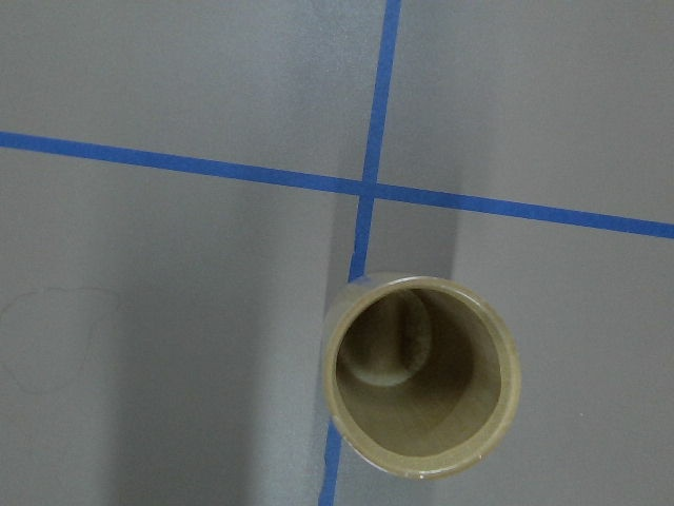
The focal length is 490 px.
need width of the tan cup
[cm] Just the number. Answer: 8.2
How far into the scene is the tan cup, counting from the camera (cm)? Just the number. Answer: 30.3
